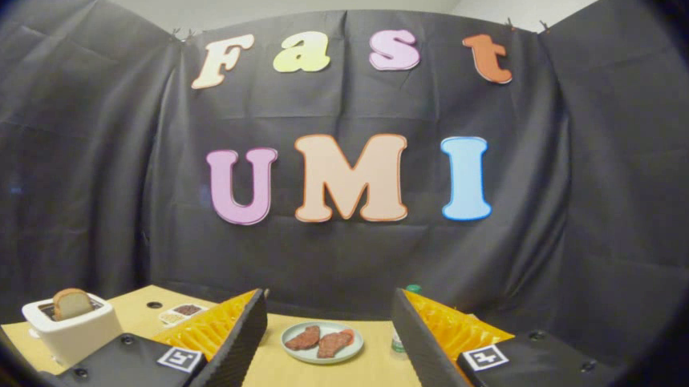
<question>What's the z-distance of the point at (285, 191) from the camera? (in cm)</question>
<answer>87.6 centimetres or so.</answer>
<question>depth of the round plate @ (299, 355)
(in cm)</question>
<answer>The round plate @ (299, 355) sits about 47.2 centimetres away.</answer>
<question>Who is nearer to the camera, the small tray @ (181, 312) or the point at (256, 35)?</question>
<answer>Going with the small tray @ (181, 312).</answer>
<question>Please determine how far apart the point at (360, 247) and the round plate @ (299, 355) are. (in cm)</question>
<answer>About 44.5 centimetres apart.</answer>
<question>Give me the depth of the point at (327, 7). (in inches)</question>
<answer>Approximately 55.9 inches.</answer>
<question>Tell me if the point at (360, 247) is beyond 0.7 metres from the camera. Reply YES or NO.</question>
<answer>YES</answer>
